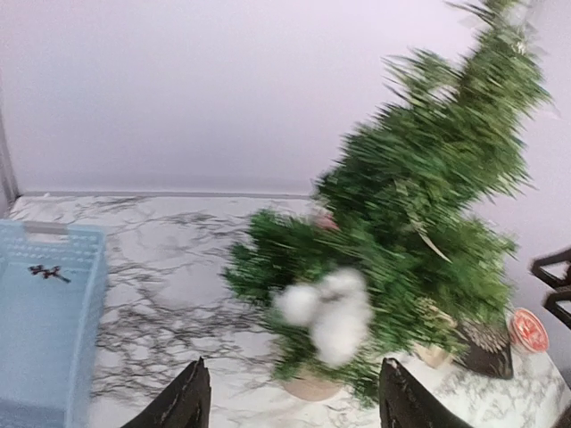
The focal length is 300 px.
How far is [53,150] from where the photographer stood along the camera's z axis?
46.2cm

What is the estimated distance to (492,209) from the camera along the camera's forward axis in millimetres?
759

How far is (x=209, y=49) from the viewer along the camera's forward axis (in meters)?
0.460

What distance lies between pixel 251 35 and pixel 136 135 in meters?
0.288

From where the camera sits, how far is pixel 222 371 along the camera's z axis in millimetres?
349

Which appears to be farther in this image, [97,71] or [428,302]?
[97,71]

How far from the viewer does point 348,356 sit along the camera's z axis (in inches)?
6.83

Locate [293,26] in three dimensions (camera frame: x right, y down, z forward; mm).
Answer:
(5, -355, 474)

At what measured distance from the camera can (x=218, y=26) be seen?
0.437 metres

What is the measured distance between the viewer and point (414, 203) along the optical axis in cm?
18.8

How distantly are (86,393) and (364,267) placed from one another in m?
0.326

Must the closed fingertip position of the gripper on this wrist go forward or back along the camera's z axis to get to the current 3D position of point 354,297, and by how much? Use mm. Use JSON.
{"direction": "forward", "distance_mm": 93}

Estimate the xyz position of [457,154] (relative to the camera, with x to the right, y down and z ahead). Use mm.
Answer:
(90, -35, 144)

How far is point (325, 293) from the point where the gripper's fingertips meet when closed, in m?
0.108

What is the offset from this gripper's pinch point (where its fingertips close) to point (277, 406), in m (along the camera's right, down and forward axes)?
(-0.018, 0.181, 0.236)

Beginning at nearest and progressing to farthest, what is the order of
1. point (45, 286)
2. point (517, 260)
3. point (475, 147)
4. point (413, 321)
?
point (475, 147) < point (413, 321) < point (45, 286) < point (517, 260)

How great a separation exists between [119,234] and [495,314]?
1.752 feet

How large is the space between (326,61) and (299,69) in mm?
60

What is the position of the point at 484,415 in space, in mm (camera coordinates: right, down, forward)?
(325, 327, 358)

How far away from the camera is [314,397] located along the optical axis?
1.100 feet

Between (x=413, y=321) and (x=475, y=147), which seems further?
(x=413, y=321)

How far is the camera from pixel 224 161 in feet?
2.045

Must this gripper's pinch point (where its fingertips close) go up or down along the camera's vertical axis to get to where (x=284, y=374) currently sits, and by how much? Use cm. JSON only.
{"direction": "down", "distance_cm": 7.7}

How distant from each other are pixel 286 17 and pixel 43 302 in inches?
24.19

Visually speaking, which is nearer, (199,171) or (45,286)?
(45,286)

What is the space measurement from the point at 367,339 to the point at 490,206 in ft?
2.659

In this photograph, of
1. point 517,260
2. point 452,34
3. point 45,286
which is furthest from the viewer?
point 517,260
